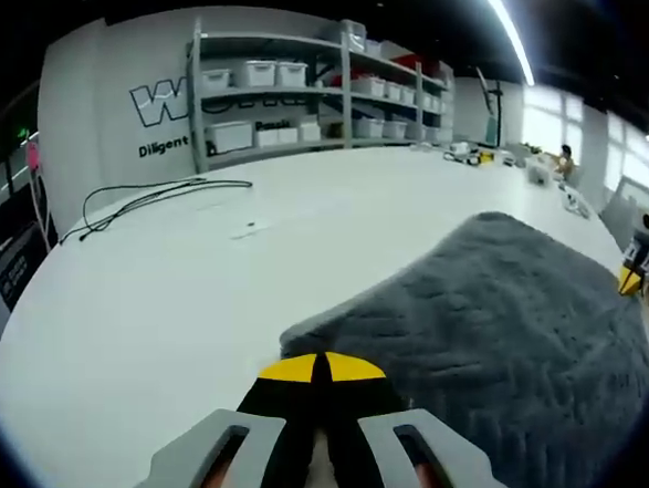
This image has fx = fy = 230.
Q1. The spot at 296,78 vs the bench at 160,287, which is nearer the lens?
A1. bench at 160,287

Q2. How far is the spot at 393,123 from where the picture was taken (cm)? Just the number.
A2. 294

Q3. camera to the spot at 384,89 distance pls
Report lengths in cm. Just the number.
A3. 251

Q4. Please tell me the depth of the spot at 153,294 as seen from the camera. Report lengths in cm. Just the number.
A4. 17

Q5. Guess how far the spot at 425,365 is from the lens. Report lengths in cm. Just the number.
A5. 10

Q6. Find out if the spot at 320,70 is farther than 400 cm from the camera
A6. no

